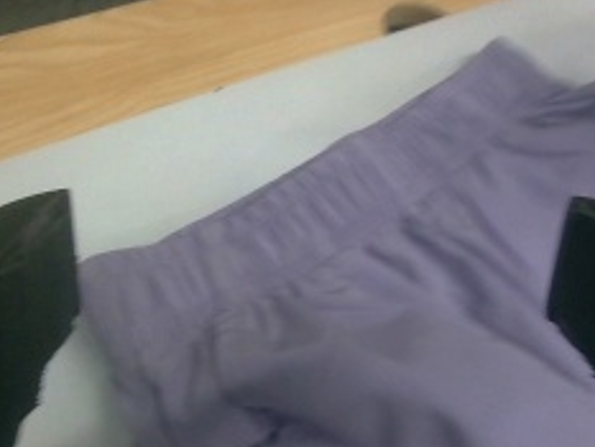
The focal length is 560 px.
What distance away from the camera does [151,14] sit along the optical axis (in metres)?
0.309

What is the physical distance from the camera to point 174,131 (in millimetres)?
241

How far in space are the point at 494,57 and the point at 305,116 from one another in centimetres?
11.0

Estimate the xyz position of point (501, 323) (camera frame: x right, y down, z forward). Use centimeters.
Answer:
(7.6, 3.7, 21.5)

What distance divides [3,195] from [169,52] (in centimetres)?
12.7

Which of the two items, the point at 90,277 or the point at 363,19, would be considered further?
the point at 363,19

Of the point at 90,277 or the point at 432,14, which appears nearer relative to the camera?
the point at 90,277

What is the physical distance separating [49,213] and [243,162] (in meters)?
0.163

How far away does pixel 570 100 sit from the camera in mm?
279

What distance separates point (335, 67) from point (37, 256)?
0.761 ft

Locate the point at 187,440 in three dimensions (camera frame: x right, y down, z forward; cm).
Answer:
(-3.3, 6.5, 16.7)

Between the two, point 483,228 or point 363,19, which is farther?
point 363,19

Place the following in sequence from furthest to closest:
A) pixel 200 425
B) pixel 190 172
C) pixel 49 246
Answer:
pixel 190 172, pixel 200 425, pixel 49 246

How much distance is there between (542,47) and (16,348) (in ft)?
1.082

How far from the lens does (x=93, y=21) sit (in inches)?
11.71

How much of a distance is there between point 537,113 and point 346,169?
0.116m

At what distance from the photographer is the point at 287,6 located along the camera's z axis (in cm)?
33.4

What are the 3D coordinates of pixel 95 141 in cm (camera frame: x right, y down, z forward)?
(-8.6, -3.5, 23.1)

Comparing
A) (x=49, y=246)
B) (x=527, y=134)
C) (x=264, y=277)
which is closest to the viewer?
(x=49, y=246)

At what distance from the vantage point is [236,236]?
0.680 feet

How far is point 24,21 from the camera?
111.2 cm

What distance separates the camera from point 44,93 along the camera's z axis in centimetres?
26.5

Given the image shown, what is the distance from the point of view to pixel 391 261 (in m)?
0.217
